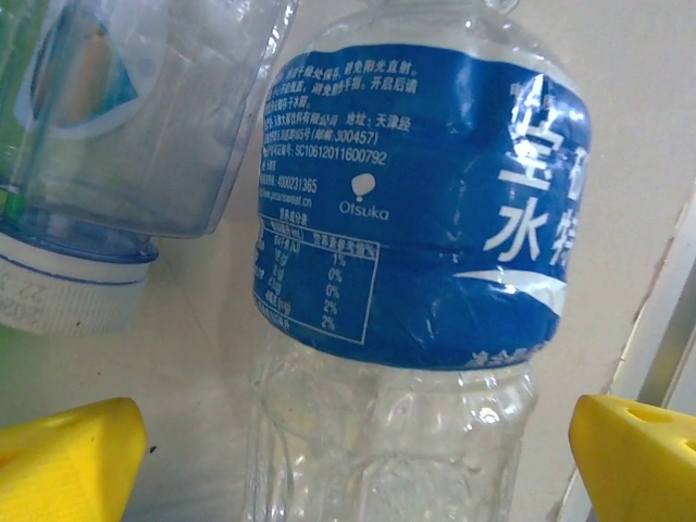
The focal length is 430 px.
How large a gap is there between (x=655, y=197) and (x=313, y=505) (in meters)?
0.134

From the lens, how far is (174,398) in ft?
0.420

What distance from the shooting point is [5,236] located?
0.259 feet

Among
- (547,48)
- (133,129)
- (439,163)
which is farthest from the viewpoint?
(547,48)

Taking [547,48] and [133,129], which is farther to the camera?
[547,48]

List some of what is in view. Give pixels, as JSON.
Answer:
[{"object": "clear blue-labelled bottle", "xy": [424, 250]}]

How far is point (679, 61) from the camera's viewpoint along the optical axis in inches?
4.54

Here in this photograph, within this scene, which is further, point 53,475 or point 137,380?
point 137,380

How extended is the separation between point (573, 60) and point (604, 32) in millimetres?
11

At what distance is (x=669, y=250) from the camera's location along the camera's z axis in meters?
0.122

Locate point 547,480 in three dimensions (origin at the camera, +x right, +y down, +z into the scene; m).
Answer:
(0.062, 0.069, 0.133)

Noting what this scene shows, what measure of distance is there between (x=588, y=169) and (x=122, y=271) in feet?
0.400

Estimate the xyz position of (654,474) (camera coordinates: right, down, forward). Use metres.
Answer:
(0.050, 0.035, 0.069)

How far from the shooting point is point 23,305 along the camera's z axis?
0.082 meters

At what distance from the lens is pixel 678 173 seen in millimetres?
120

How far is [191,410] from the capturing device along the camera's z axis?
129 millimetres

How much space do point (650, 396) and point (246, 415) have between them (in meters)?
0.123

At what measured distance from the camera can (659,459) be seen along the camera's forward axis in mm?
68
